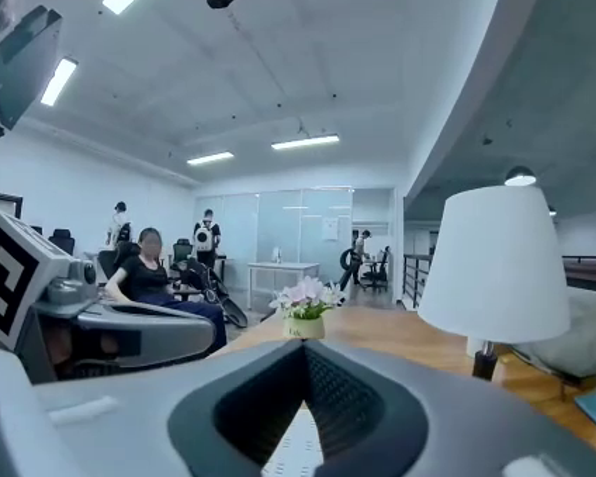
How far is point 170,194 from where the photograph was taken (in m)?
4.934

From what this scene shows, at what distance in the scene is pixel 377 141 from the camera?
12.998 feet

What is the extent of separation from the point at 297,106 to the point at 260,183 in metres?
1.911

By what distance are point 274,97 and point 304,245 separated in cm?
286.0

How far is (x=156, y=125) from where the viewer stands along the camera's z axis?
12.870 ft

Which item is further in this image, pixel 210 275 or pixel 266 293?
pixel 266 293

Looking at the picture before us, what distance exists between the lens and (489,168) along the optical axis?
11.892 feet

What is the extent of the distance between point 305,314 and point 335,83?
11.866ft

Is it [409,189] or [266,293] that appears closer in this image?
[409,189]

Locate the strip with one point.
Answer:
(288,473)

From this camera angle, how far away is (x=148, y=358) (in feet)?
0.389

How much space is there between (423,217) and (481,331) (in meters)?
6.078

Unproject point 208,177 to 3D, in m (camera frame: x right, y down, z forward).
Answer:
(-2.385, -1.605, 5.329)

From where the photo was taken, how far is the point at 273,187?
4.680 m

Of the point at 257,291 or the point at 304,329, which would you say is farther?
the point at 257,291

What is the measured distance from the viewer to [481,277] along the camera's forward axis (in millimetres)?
182

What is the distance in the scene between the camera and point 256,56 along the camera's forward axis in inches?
96.34

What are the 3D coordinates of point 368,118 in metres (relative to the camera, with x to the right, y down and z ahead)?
(1.323, -2.244, 3.548)
